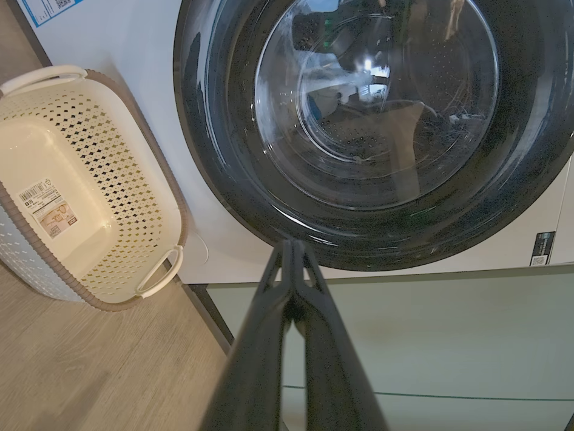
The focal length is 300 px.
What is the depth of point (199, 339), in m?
0.74
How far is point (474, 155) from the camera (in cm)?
36.9
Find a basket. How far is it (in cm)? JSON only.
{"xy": [55, 175], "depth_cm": 45.7}
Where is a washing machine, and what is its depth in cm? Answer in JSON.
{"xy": [432, 132], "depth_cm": 38.3}
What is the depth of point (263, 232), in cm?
47.2
